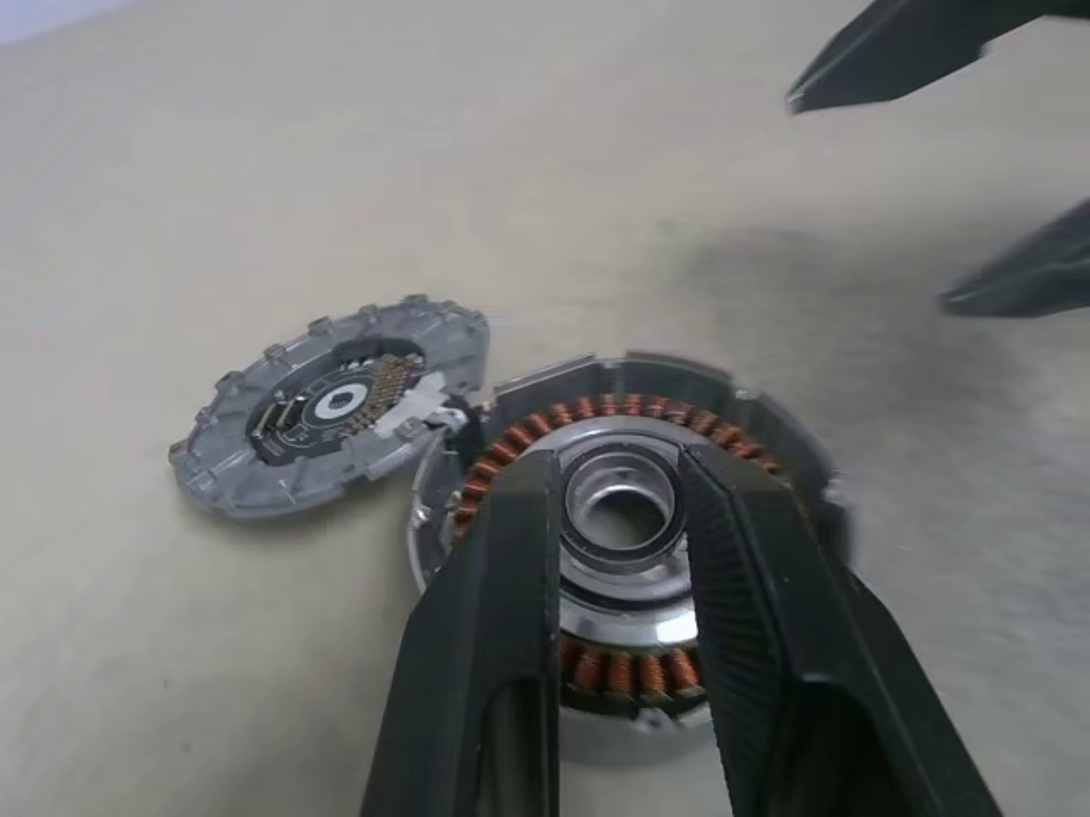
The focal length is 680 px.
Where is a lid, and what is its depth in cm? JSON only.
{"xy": [338, 404], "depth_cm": 18.2}
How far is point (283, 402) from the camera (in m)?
0.190
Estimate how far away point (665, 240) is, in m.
0.245
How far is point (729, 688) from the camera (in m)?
0.072
